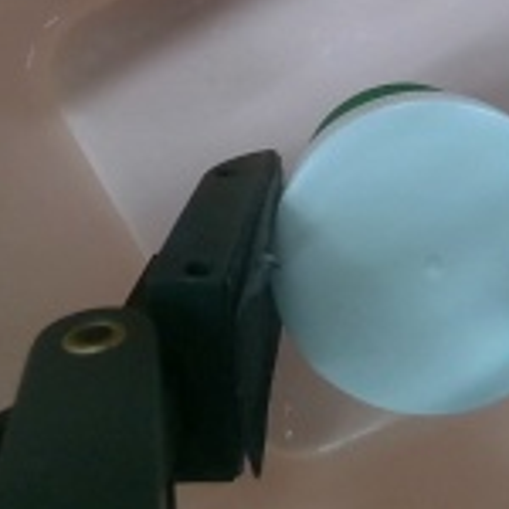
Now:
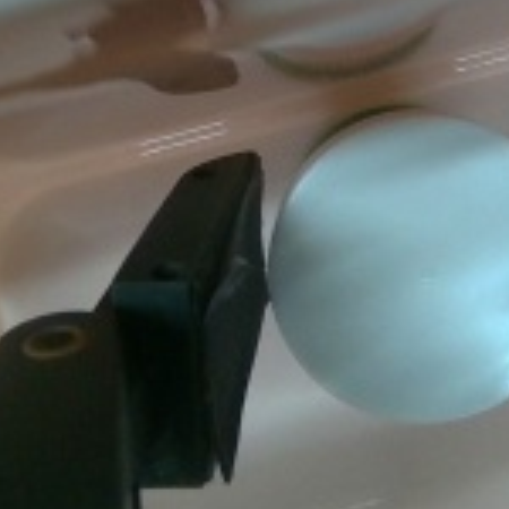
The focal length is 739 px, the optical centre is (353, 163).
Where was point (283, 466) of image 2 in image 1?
hidden
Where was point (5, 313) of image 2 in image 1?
[74, 127]
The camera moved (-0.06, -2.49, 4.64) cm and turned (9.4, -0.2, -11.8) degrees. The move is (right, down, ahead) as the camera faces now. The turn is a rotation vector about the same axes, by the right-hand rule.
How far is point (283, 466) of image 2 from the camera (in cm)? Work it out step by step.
In image 1: hidden, so can't triangulate
Depth ≈ 15.2 cm
